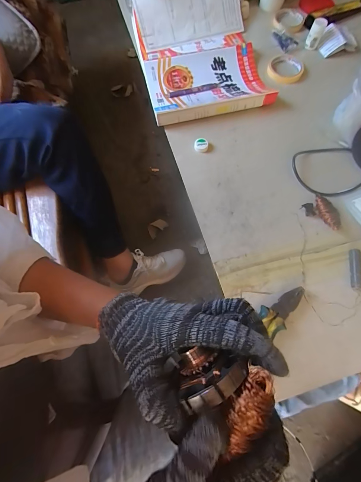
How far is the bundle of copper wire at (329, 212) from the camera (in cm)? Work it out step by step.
Endpoints: (315, 199), (340, 226)
Actual size ~ 7.5 cm
Apparent size = sqrt((340 - 315)**2 + (226 - 199)**2) = 37 px
Focal length ~ 250 px
Depth = focal length * actual size / apparent size = 250 * 7.5 / 37 = 50.7 cm
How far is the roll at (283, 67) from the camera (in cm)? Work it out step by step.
Endpoints: (266, 69), (304, 69)
Actual size ~ 10.0 cm
Apparent size = 304 - 266 = 38 px
Depth = focal length * actual size / apparent size = 250 * 10.0 / 38 = 65.8 cm
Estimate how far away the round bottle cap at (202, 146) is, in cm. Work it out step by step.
Endpoints: (193, 145), (209, 145)
Actual size ~ 3.5 cm
Apparent size = 209 - 193 = 16 px
Depth = focal length * actual size / apparent size = 250 * 3.5 / 16 = 54.7 cm
